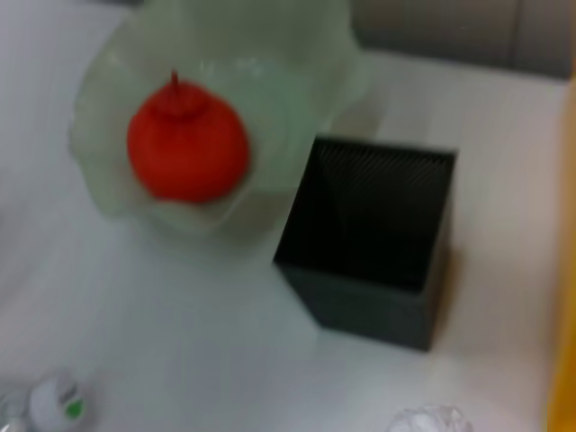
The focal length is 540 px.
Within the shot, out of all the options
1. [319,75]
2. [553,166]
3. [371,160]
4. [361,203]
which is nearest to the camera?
[371,160]

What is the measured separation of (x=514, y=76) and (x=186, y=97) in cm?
23.5

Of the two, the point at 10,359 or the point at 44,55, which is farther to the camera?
the point at 44,55

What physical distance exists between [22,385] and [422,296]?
29.7cm

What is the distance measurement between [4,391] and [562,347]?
0.37 meters

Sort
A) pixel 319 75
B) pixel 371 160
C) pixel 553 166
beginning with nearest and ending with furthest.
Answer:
pixel 371 160
pixel 553 166
pixel 319 75

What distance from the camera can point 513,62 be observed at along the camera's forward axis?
426mm

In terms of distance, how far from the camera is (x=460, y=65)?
0.44 meters

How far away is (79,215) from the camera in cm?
43.8

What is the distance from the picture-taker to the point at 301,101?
42.7cm

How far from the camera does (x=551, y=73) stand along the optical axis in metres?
0.42

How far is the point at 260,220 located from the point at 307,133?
0.251 feet

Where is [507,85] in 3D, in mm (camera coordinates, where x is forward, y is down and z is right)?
(394, -95, 153)

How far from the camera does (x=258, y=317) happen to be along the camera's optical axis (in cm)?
36.5

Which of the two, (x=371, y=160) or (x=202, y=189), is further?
(x=202, y=189)

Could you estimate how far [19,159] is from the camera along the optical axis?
0.48 meters

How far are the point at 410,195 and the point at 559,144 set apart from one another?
5.30 inches

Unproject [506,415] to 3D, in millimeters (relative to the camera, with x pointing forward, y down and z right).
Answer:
(308, 111, 119)

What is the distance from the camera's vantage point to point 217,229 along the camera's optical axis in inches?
15.83

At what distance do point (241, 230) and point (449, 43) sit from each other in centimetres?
22.0

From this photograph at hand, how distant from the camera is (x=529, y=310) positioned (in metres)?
0.33

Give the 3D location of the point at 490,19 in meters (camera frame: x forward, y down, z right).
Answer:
(0.397, -0.143, 0.142)

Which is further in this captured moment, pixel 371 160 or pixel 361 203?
pixel 361 203
